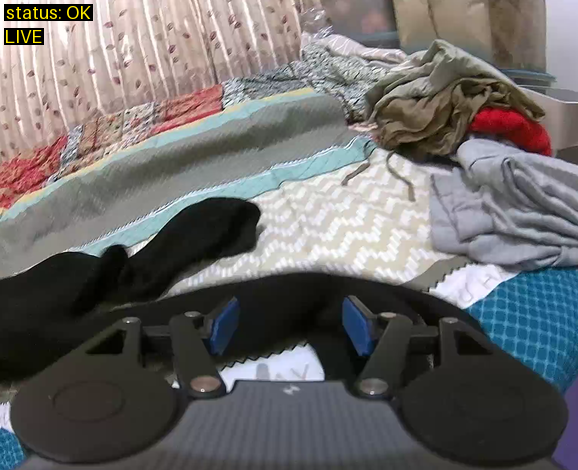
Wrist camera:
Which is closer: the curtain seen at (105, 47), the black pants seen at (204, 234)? the black pants
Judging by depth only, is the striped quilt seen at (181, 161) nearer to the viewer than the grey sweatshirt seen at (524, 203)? nope
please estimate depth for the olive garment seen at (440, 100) 32.4 cm
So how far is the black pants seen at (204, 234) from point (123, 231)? 28.1 cm
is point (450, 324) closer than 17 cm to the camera yep
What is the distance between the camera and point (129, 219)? 52.7 cm
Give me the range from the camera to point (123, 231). 48.9 cm
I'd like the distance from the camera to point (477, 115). 30.4 cm
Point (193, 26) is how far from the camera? 91.0 cm
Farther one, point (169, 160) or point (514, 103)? point (169, 160)
